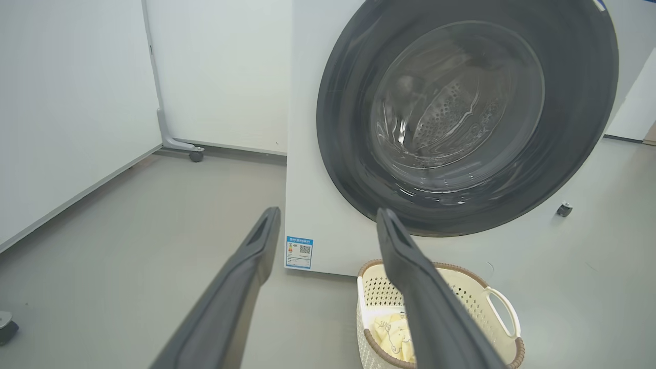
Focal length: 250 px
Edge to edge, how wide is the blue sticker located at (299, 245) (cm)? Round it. 6
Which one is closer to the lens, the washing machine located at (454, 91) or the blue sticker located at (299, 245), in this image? washing machine
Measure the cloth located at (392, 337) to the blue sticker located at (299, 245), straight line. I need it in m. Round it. 0.28
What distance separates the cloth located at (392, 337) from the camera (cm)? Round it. 48
